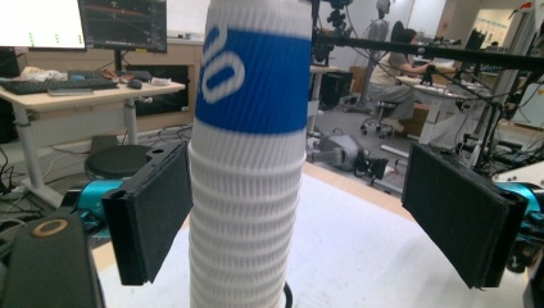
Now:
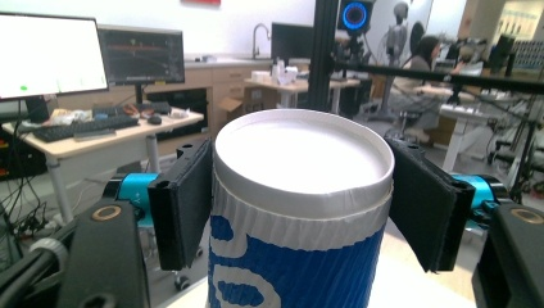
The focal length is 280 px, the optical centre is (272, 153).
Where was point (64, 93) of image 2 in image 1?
[38, 48]
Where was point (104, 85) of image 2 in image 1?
[82, 45]
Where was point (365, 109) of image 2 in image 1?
[344, 100]
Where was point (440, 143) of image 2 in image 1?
[413, 134]
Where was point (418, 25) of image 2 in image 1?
[399, 24]
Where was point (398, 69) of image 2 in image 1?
[377, 42]
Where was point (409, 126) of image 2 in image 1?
[386, 116]
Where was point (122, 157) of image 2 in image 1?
[98, 124]
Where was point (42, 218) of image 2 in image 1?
[9, 183]
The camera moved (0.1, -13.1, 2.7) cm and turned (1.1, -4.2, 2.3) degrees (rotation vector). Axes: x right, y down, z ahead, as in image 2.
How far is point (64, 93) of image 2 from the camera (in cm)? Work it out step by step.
Match in image 1: (38, 48)
Lens distortion: small
Without the rotation = (38, 48) rotated by (-1.1, 4.2, -2.3) degrees = (69, 68)
Disparity in y = 68 - 93 = -25 px
Pixels from centre = 68 - 153 = -85 px
Depth = (focal length * move down - pixels from centre * move ahead) / disparity = (280 * (-13.1) - (-85) * 2.7) / (-25) = (-3668 - (-229.5)) / (-25) = -3438.5 / (-25) = 137.5 cm
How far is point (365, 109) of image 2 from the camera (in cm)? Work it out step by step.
Match in image 1: (344, 100)
Lens distortion: small
Without the rotation = (344, 100) rotated by (-1.1, 4.2, -2.3) degrees = (364, 101)
Disparity in y = 101 - 109 = -8 px, too small to triangulate
Depth: about 462.6 cm
